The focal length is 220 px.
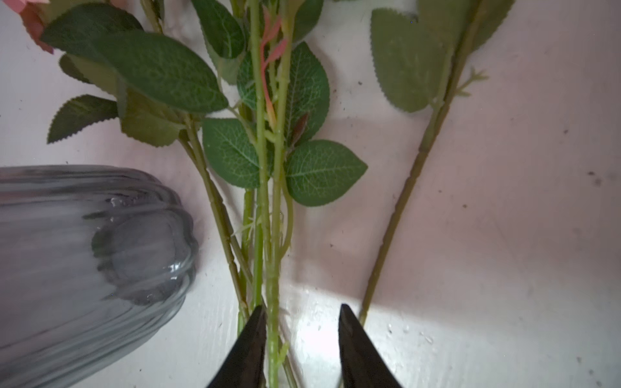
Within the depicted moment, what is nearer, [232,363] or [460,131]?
[232,363]

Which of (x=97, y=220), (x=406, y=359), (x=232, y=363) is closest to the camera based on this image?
(x=232, y=363)

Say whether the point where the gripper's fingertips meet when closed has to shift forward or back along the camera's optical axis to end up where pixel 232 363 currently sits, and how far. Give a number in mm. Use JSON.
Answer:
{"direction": "back", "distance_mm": 30}

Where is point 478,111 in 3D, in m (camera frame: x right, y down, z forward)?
(0.088, -0.038, 0.106)

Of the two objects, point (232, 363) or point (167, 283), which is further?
point (167, 283)

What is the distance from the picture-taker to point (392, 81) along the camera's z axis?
4.41 inches

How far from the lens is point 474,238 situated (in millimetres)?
107

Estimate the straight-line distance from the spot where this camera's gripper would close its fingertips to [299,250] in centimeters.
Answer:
4.0

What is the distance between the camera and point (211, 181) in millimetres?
138

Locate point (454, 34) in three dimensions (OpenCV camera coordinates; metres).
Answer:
(0.075, -0.071, 0.103)

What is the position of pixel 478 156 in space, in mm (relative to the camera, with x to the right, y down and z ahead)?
(89, -17, 106)

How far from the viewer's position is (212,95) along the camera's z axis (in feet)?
0.34

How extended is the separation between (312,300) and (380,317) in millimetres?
38

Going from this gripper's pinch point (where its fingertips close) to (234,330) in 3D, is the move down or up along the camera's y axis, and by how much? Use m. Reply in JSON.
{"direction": "down", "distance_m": 0.032}

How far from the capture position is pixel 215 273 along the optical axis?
0.467 feet

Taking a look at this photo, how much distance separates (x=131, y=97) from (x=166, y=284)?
9.4cm

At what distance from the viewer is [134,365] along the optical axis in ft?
0.52

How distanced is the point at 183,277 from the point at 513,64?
0.20 m

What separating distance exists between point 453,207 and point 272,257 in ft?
0.31

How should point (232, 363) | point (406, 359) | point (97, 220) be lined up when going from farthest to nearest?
point (406, 359)
point (97, 220)
point (232, 363)

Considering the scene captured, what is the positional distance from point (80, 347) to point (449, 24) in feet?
0.68

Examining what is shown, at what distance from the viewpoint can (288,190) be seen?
4.48 inches

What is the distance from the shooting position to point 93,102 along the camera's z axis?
12.4cm

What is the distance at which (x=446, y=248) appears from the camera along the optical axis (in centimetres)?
11.0

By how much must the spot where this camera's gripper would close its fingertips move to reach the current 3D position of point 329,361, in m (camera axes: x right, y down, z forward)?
(0.020, 0.040, 0.031)

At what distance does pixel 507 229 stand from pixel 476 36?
0.09 metres

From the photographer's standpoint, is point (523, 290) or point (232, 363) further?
point (523, 290)
